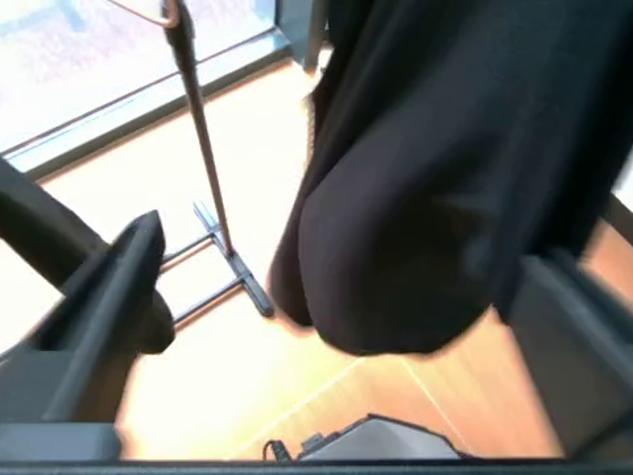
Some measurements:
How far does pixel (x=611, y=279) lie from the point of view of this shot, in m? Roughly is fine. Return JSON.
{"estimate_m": 1.25}
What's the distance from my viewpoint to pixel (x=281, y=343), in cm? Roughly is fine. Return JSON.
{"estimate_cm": 111}
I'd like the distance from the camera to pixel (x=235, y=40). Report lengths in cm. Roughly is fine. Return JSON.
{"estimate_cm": 147}
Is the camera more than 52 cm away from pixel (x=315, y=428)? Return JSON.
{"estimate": true}
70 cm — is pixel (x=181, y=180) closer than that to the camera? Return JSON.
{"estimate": false}
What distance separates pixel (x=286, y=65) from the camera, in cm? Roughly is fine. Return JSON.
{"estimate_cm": 150}
